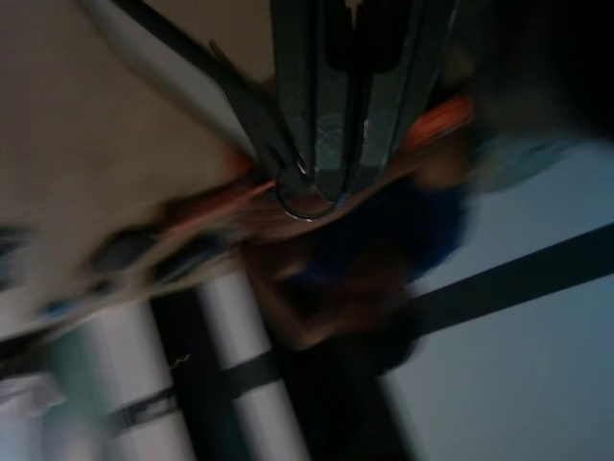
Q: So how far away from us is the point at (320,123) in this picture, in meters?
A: Looking through the camera, the point at (320,123) is about 0.07 m away.
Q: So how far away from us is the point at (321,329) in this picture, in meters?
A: Looking through the camera, the point at (321,329) is about 0.92 m away.
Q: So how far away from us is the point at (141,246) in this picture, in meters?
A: Looking through the camera, the point at (141,246) is about 0.62 m away.
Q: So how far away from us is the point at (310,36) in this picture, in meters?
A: Looking through the camera, the point at (310,36) is about 0.06 m away.
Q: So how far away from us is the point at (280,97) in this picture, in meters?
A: Looking through the camera, the point at (280,97) is about 0.07 m away.
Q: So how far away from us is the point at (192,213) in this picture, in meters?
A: Looking through the camera, the point at (192,213) is about 0.56 m away.
